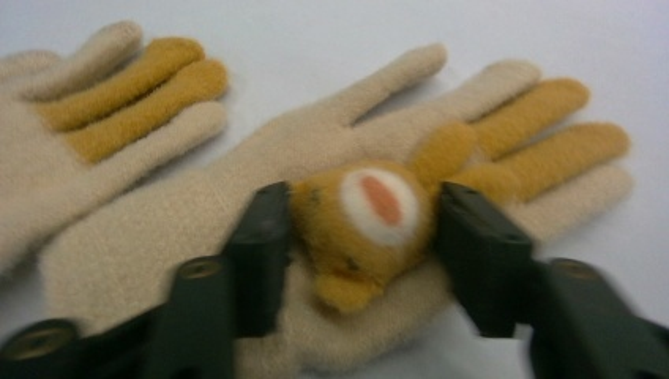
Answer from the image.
How far is pixel (638, 114) from where the picture was taken in inches? 6.1 inches
i need the depth for pixel (302, 236)
Use inches. 3.7 inches
How much greater is the camera distance to pixel (390, 86) than to pixel (358, 258) in inches? 2.1 inches
How far is pixel (43, 128) from me, looking through this camera in inches? 4.5 inches
Please report the distance between the lens and pixel (175, 90). Use inches. 5.2 inches
is pixel (152, 90) closer than 4 inches to the camera no
Find the real distance, not the image one, between pixel (43, 128) and pixel (358, 258). Use inches. 4.5 inches
Kindly provide the distance between pixel (302, 236) and pixel (152, 90). Use inches. 3.6 inches
